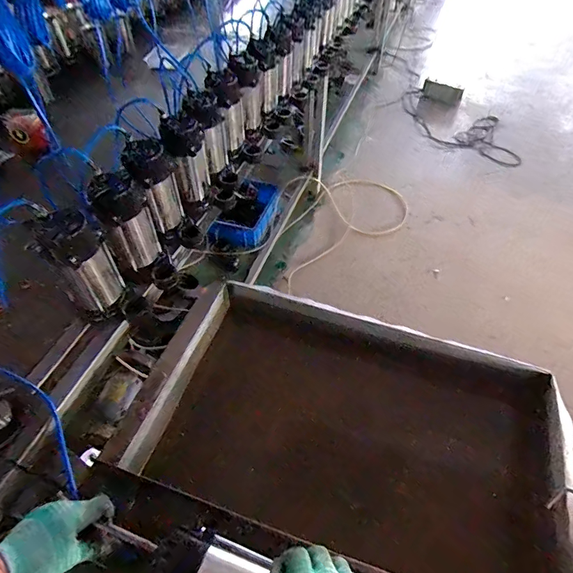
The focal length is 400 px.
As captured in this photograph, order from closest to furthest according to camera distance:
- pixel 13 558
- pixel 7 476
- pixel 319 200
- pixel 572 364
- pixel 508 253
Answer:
1. pixel 13 558
2. pixel 7 476
3. pixel 572 364
4. pixel 508 253
5. pixel 319 200

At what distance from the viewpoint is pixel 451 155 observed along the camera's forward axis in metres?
2.543

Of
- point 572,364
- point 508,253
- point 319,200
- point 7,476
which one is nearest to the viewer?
point 7,476

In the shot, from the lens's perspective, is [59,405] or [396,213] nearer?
[59,405]

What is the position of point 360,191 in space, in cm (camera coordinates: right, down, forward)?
(43.4, -55.8, 233.2)

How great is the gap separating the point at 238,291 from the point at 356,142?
2.047 meters

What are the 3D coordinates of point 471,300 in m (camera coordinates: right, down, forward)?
(0.884, 0.069, 1.895)

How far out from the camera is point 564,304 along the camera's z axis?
1.813m

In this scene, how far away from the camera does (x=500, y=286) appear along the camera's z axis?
189.3cm

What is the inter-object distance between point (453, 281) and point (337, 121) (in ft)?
4.261

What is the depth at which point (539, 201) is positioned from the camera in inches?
90.24

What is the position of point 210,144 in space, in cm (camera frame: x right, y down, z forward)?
(-20.1, -37.4, 104.2)

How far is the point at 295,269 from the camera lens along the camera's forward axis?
195.6 cm

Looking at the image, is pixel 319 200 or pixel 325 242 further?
pixel 319 200

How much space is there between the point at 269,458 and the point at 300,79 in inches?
52.71

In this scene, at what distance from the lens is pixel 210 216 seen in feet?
3.521

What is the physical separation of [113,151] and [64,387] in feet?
1.810

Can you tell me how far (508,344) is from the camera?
1800mm

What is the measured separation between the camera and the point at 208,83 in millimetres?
1061

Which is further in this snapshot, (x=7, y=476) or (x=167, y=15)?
(x=167, y=15)

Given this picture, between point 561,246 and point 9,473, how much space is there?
7.937 feet

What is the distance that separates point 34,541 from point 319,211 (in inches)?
76.47

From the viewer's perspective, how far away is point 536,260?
201.0cm
